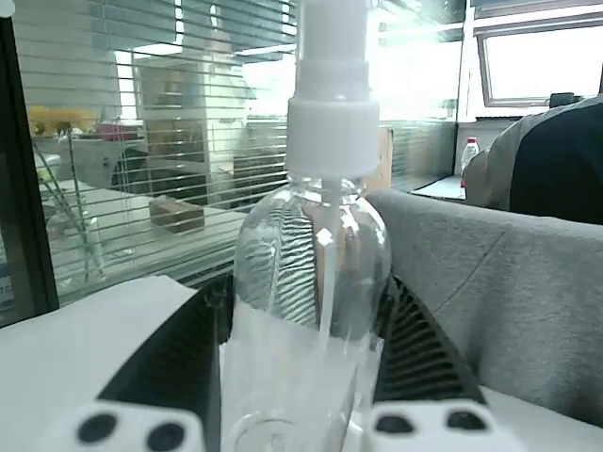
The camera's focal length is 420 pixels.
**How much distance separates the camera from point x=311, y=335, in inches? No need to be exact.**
Approx. 5 in.

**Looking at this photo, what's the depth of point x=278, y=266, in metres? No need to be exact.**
Approx. 0.11 m.

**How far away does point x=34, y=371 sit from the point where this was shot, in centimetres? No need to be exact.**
Approx. 53 cm.

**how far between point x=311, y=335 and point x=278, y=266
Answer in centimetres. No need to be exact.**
Approx. 2 cm.

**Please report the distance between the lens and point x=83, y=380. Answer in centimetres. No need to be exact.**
Approx. 51 cm.

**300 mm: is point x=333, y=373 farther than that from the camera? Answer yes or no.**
No.

